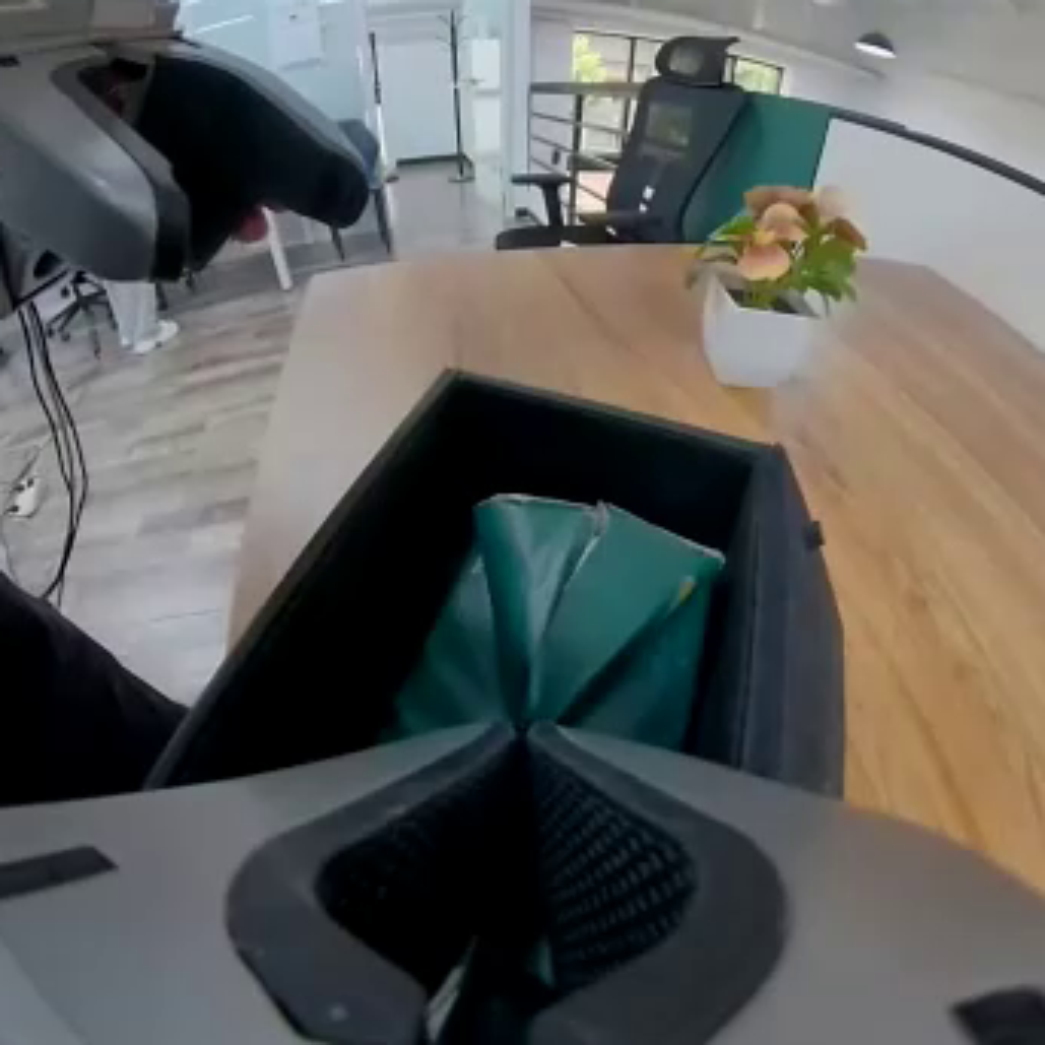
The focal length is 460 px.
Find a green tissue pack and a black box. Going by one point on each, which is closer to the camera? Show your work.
Green tissue pack: at (583, 586), depth ≈ 13.5 cm
Black box: at (793, 616), depth ≈ 10.7 cm
Depths: 10.7 < 13.5
Closer to the camera: black box
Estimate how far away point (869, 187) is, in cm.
72.2
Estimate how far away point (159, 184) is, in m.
0.068
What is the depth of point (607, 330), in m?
0.386
